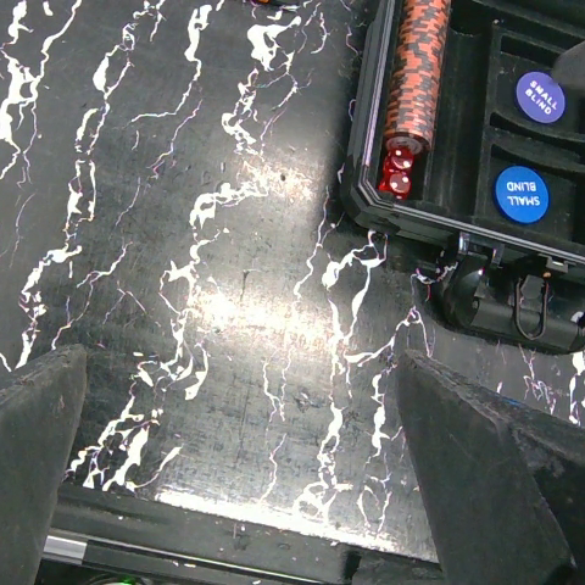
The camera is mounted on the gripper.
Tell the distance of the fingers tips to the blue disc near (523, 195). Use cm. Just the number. 37.3
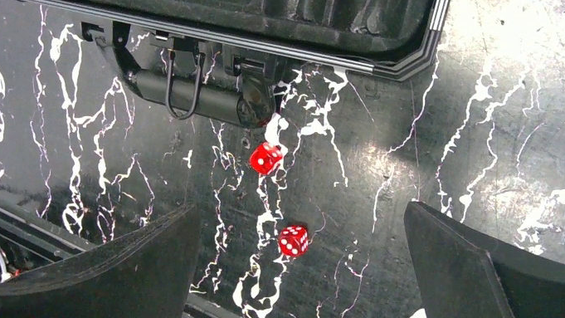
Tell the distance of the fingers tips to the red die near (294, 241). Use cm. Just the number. 12.3
